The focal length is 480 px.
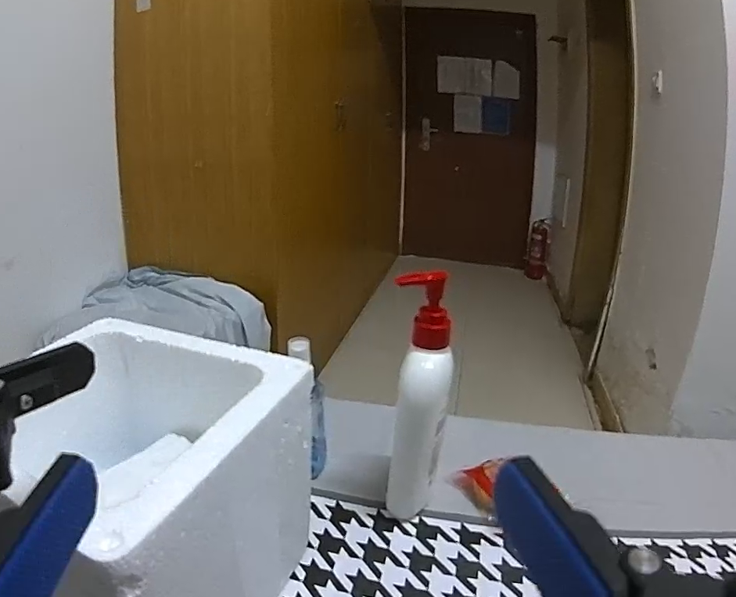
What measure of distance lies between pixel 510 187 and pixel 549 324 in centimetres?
133.4

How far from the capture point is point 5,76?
2.955 ft

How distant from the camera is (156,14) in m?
1.24

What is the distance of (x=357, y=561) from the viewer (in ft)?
1.05

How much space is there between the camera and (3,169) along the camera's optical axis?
0.97 meters

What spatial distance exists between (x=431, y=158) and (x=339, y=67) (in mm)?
1886

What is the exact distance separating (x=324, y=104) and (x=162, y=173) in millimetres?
684

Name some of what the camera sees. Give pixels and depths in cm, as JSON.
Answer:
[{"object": "houndstooth table mat", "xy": [411, 571], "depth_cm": 31.2}, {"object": "red packet", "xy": [478, 481], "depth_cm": 38.8}, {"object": "white foam box", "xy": [216, 493], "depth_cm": 18.8}]

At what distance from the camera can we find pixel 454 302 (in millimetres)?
3002

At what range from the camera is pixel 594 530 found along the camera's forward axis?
0.08 meters

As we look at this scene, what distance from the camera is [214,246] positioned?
1.48m

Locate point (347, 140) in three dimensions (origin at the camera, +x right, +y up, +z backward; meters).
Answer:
(-0.079, 0.725, -2.117)

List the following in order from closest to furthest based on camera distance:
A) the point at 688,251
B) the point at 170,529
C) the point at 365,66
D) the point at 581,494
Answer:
the point at 170,529
the point at 581,494
the point at 688,251
the point at 365,66

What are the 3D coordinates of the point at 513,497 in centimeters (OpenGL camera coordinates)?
(3.5, -4.5, -10.1)

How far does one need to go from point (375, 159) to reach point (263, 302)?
1.53m

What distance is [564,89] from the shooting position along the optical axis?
295.8 cm

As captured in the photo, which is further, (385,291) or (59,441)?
(385,291)

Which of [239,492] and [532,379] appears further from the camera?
[532,379]
